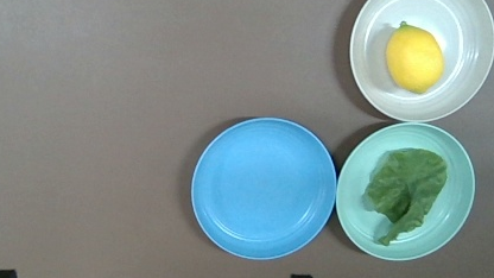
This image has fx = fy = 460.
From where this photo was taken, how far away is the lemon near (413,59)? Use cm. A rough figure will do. 57 centimeters
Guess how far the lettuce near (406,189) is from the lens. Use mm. 644 millimeters
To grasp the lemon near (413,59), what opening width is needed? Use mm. 76 millimeters
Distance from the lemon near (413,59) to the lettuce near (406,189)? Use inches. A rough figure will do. 7 inches
